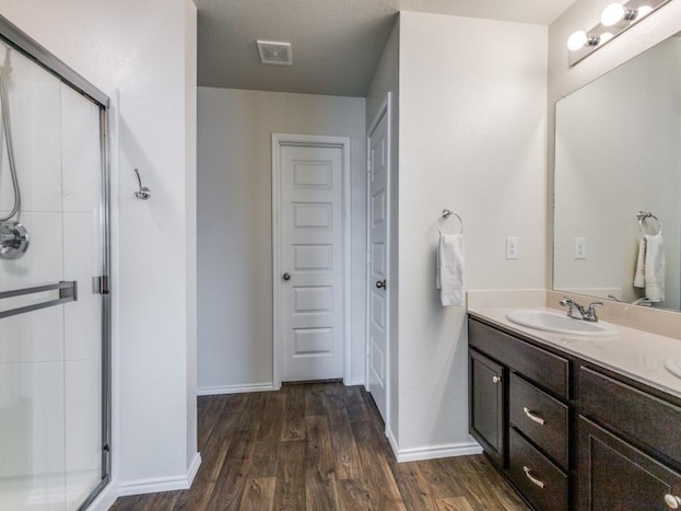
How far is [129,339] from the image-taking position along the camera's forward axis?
5.09 ft

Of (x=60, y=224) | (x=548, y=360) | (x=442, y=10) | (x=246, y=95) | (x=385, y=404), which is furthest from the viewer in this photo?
(x=246, y=95)

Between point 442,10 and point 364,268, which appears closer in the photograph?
point 442,10

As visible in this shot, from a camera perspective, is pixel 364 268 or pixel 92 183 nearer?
pixel 92 183

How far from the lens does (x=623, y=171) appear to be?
147cm

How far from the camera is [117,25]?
152 cm

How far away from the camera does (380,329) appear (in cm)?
219

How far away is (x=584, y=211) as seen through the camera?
166cm

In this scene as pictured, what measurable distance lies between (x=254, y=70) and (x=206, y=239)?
1290 mm

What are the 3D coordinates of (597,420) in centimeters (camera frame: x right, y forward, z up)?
(80, 101, -51)

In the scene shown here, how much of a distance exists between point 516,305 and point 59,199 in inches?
91.2

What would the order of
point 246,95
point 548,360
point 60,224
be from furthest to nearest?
point 246,95, point 60,224, point 548,360

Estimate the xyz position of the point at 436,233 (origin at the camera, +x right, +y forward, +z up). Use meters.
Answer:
(0.53, 1.77, 0.12)

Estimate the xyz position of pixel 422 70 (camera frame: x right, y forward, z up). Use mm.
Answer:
(442, 1737, 994)

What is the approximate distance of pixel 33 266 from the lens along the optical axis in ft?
4.40

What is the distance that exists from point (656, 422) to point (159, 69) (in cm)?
225

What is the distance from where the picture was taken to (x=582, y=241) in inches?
65.7

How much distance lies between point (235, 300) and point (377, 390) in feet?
4.21

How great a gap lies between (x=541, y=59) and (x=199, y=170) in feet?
7.87

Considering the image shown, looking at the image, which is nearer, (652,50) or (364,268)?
(652,50)

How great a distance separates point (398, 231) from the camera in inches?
69.5

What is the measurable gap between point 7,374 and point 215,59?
205cm

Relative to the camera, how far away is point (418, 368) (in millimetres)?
1783
